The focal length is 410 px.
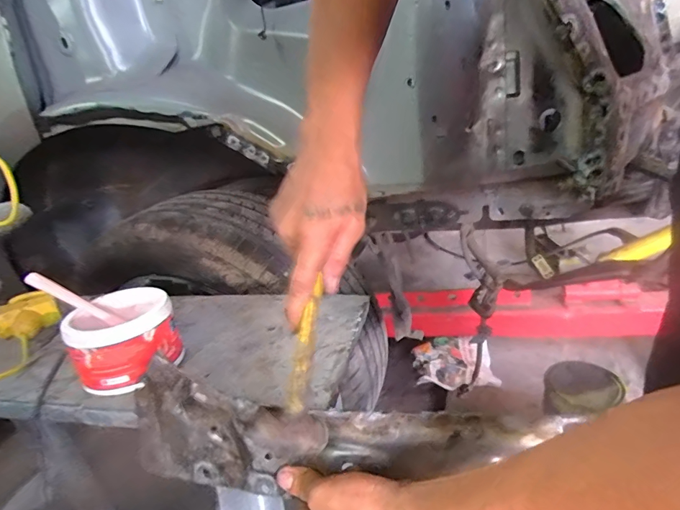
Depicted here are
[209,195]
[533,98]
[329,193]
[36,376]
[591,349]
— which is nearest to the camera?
[329,193]

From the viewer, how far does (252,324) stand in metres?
0.545

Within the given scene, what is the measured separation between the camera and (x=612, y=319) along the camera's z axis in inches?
45.13

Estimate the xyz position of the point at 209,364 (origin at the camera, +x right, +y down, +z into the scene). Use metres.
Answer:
(-0.148, 0.125, 0.472)

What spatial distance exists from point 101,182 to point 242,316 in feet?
2.493

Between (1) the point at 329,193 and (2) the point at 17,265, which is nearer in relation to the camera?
(1) the point at 329,193

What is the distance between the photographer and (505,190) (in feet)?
2.061

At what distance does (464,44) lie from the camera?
1.903 feet

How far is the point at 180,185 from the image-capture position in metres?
1.040

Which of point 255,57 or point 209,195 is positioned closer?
point 255,57

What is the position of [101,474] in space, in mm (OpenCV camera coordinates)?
(-575, 531, 1008)

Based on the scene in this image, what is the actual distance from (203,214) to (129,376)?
16.27 inches

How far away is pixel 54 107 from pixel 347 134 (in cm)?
59.5

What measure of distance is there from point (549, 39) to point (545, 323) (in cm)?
89.0

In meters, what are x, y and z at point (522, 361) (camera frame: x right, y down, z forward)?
(0.586, 0.343, 1.301)

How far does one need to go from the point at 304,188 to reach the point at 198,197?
0.594 meters

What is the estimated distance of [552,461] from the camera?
0.740 ft

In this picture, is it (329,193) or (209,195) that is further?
(209,195)

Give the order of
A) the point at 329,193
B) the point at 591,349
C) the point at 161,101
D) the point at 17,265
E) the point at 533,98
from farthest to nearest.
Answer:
the point at 591,349, the point at 17,265, the point at 161,101, the point at 533,98, the point at 329,193

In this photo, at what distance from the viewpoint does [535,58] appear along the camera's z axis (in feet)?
1.830

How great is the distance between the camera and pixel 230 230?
0.774 m

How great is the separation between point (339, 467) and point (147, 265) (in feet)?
2.016

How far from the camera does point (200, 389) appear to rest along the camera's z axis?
0.382 metres
